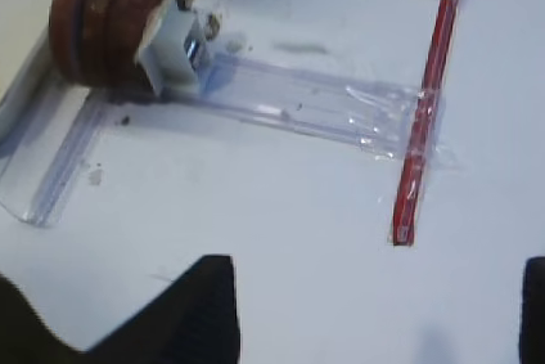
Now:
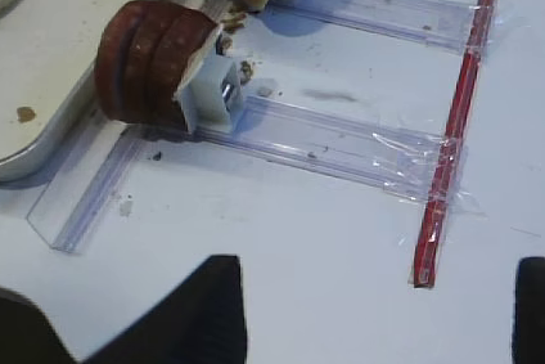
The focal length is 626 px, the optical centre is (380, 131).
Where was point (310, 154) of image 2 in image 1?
[283, 113]
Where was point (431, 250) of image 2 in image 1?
[410, 207]
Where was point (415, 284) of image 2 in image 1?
[394, 243]
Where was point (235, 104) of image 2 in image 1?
[202, 63]
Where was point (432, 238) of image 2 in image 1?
[411, 195]
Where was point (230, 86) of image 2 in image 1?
[195, 44]
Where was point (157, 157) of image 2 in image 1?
[125, 122]
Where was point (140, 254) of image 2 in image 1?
[113, 223]
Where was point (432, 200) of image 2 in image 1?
[410, 155]
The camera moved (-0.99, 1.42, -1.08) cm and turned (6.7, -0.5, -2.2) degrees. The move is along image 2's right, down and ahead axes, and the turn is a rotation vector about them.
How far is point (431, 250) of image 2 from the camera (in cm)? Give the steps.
Match in image 1: (410, 207)
Lens distortion: small
Without the rotation = (410, 207) rotated by (-6.7, 0.5, 2.2) degrees = (412, 284)
Disparity in y = 284 - 250 = 34 px
Pixels from centre = 284 - 131 = 153 px
Depth = (focal length × move down - pixels from centre × move ahead) / disparity = (626 × 1.42 - 153 × (-1.08)) / 34 = (888.92 - (-165.24)) / 34 = 1054.16 / 34 = 31.0 cm
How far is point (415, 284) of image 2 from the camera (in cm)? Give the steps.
Match in image 1: (394, 243)
Lens distortion: small
Without the rotation = (394, 243) rotated by (-6.7, 0.5, 2.2) degrees = (394, 321)
Disparity in y = 321 - 284 = 37 px
Pixels from centre = 321 - 131 = 190 px
Depth = (focal length × move down - pixels from centre × move ahead) / disparity = (626 × 1.42 - 190 × (-1.08)) / 37 = (888.92 - (-205.2)) / 37 = 1094.12 / 37 = 29.6 cm
